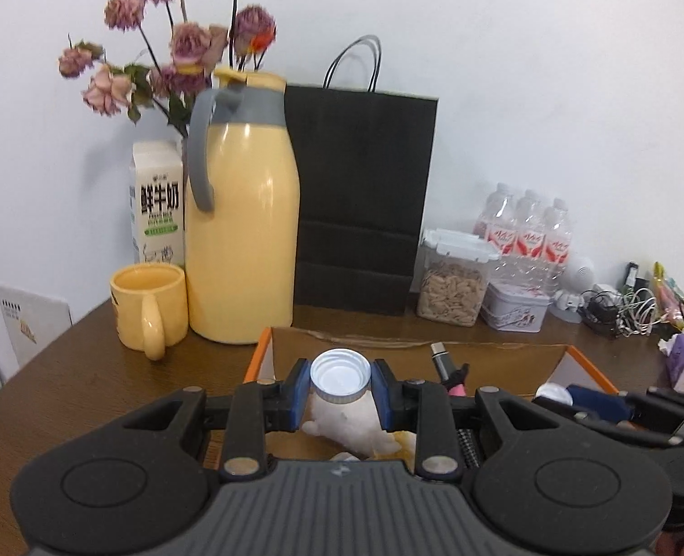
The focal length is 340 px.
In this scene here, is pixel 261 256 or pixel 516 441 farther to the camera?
pixel 261 256

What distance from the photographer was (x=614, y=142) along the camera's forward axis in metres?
0.505

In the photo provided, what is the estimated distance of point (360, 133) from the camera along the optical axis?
0.447 meters

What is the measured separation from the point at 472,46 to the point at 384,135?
28.1 centimetres

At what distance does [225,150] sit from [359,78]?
313 mm

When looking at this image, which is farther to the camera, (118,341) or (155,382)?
(118,341)

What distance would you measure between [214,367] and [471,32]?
667 millimetres

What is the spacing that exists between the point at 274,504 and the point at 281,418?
0.053 metres

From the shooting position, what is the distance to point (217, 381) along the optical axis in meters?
0.320

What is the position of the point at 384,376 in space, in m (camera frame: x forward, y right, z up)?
(0.128, 0.016, -0.038)

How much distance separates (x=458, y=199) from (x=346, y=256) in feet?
0.794

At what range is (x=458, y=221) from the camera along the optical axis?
0.588 metres

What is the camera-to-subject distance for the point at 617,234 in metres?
0.572

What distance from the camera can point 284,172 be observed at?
1.189ft

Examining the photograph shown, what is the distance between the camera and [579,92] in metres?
0.479

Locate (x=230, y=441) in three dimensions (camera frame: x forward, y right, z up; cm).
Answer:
(6.8, -2.6, -3.7)

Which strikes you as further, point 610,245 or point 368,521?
point 610,245

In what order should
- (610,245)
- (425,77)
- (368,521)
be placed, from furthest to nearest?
(610,245), (425,77), (368,521)

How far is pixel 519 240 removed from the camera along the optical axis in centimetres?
54.5

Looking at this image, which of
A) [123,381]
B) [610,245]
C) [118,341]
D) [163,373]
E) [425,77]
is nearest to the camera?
[123,381]

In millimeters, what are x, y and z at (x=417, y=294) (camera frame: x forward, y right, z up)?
(566, 128, -27)

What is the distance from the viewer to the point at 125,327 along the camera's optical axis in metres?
0.328

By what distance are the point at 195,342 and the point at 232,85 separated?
300mm
